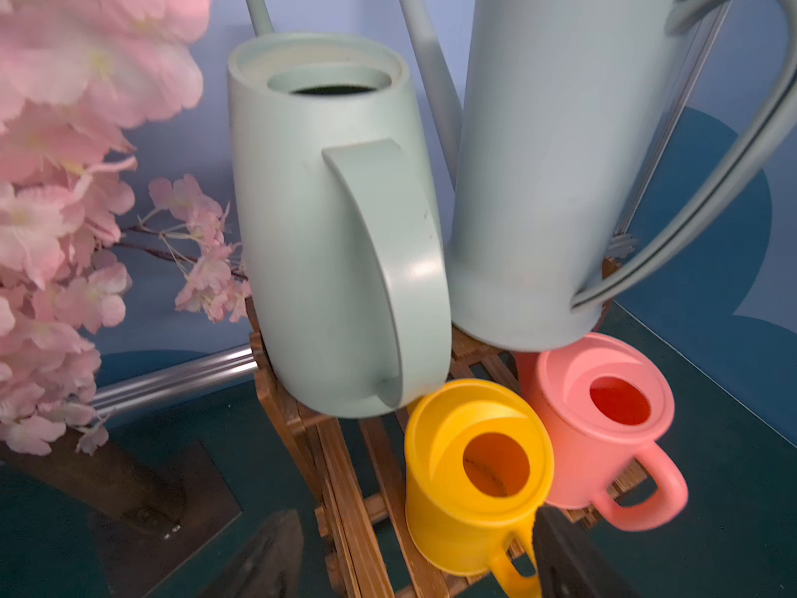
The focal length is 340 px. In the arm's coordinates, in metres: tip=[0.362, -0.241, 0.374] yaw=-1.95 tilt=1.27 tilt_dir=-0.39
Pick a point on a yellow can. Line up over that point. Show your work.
Yellow can: pixel (467, 482)
Going straight down, the gripper lands: below the image
Offset right in the image ≈ 0.030 m
Offset up in the image ≈ 0.044 m
Image right, in the arm's axes = (cos(yaw), sin(yaw)) = (cos(-1.95), sin(-1.95)) = (-0.370, -0.929)
Image up, in the arm's axes = (-sin(yaw), cos(yaw)) = (0.929, -0.370)
Move = offset right · image right + offset up · image up = 0.030 · (-0.370, -0.929) + 0.044 · (0.929, -0.370) = (0.030, -0.044) m
Goal = tip + move = (0.362, -0.241) + (0.030, -0.044) = (0.392, -0.285) m
Distance to move = √(0.030² + (-0.044)²) = 0.053 m
Lined up already (within 0.02 m)? 0.053 ≥ 0.02, so no
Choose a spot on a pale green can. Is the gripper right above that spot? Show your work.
Pale green can: pixel (328, 247)
Going straight down, the gripper lands: below the image
Offset right in the image ≈ -0.041 m
Offset up in the image ≈ 0.093 m
Image right, in the arm's axes = (cos(yaw), sin(yaw)) = (cos(-1.95), sin(-1.95)) = (-0.370, -0.929)
Image up, in the arm's axes = (-sin(yaw), cos(yaw)) = (0.929, -0.370)
Move = offset right · image right + offset up · image up = -0.041 · (-0.370, -0.929) + 0.093 · (0.929, -0.370) = (0.102, 0.004) m
Goal = tip + move = (0.362, -0.241) + (0.102, 0.004) = (0.464, -0.237) m
Distance to move = √(0.102² + 0.004²) = 0.102 m
Lined up (within 0.02 m)? 0.102 ≥ 0.02, so no
